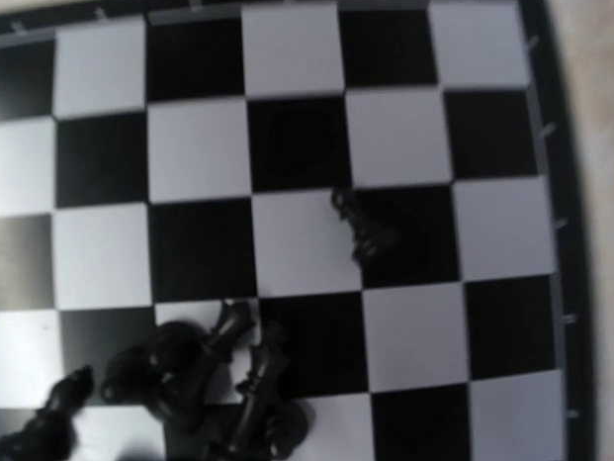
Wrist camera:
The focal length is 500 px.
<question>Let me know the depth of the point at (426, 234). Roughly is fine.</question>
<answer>About 6 inches from the camera.</answer>
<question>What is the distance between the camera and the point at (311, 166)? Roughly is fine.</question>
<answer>I'd estimate 6 inches.</answer>
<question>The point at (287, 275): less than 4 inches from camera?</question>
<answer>No</answer>
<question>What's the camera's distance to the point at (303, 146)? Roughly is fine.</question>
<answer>About 6 inches from the camera.</answer>
